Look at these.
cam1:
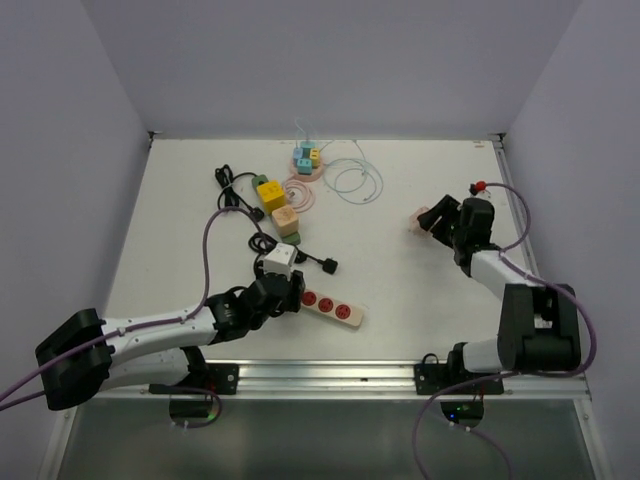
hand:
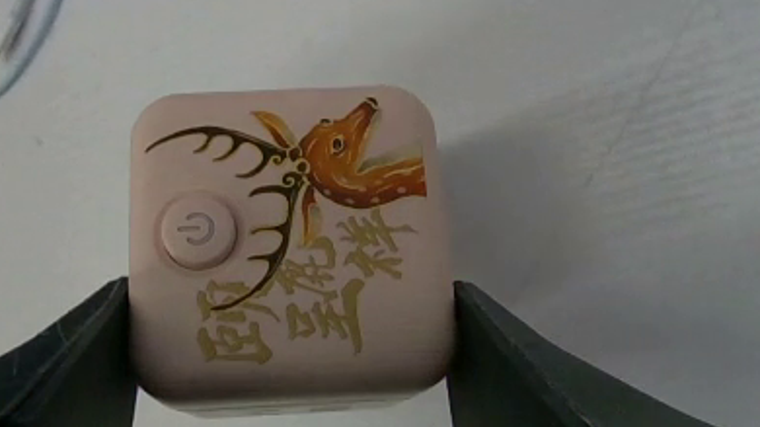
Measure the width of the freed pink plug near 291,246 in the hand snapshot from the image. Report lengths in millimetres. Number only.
54
